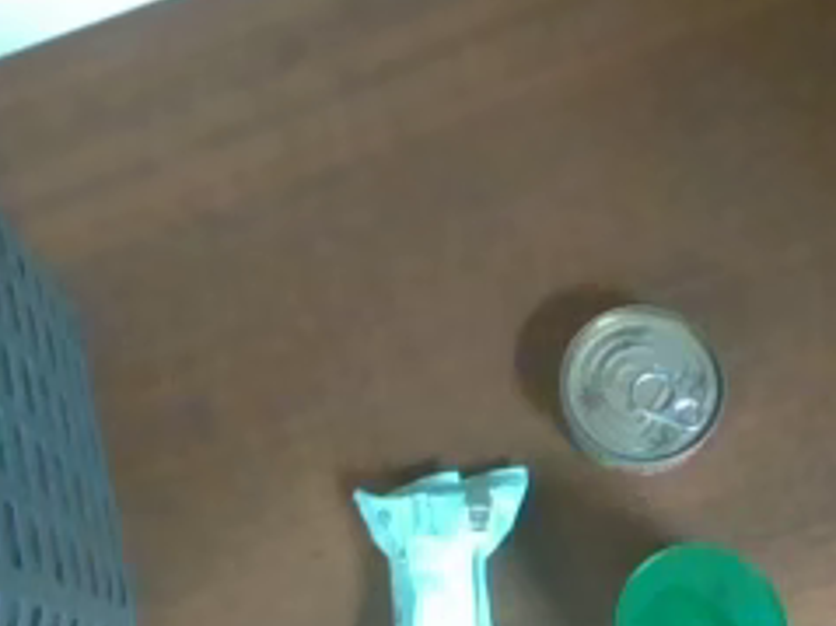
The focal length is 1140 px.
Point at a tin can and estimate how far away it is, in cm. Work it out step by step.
Position in the image: (638, 375)
Edge pixels: (641, 306), (641, 470)
Size in pixels = 470 − 306 = 164 px
Actual size ≈ 7.7 cm
Distance from the camera = focal length × actual size ÷ size in pixels = 1140 × 7.7 ÷ 164 = 53.5 cm
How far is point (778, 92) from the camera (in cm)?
61.2
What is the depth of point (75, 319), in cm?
58.7
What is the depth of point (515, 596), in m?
0.529
